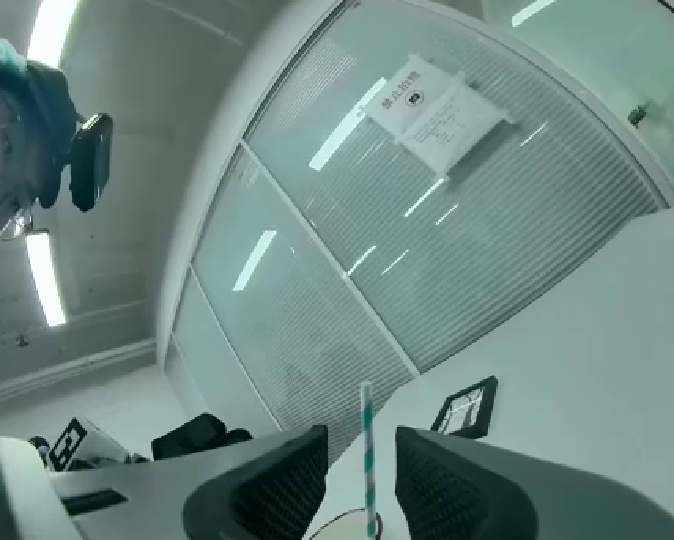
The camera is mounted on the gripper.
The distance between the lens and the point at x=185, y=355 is 220.9 centimetres.
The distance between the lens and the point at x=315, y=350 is 113.4 centimetres.
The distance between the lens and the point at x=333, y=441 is 111.6 centimetres.
